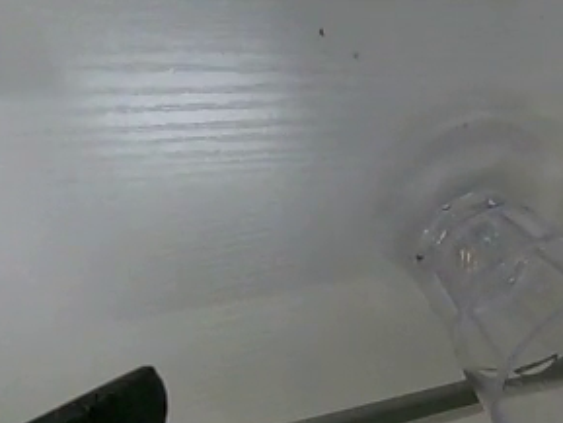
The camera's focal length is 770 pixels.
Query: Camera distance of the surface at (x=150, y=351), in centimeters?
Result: 24.9 centimeters
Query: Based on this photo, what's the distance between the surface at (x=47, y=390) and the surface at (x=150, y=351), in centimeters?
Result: 3.2 centimeters
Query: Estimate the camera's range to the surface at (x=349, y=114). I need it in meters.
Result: 0.228 meters
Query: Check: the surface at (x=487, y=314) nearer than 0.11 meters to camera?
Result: No
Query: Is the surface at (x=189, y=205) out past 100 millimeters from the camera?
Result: Yes
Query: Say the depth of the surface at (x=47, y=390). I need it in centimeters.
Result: 24.5 centimeters
